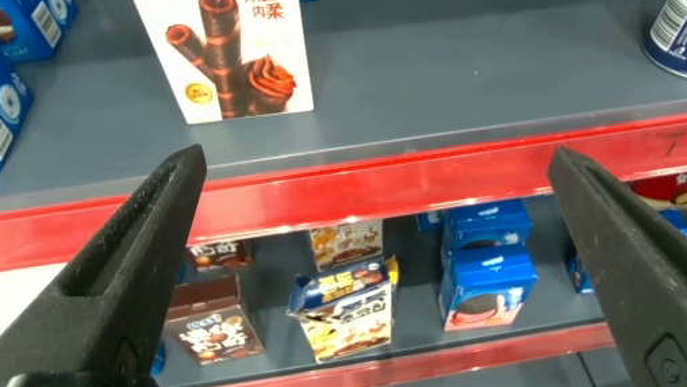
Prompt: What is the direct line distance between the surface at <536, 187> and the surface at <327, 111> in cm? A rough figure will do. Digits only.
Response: 13

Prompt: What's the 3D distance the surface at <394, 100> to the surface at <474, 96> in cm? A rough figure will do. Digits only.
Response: 5

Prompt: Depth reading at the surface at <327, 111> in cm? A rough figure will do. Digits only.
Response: 27

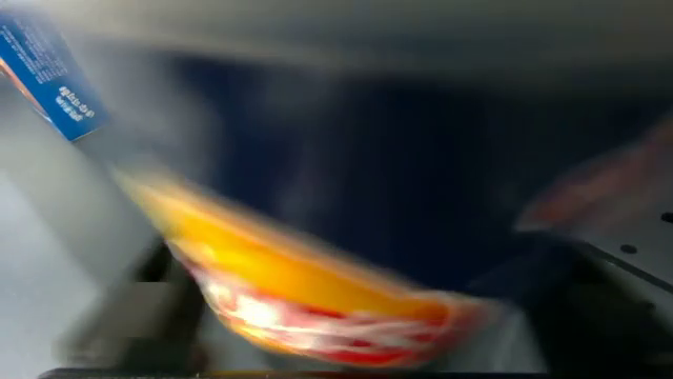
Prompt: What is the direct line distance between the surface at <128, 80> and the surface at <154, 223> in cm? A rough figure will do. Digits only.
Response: 14

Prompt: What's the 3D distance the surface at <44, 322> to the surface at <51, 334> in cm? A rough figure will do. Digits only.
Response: 1

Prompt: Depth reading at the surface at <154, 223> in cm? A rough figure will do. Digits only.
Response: 22

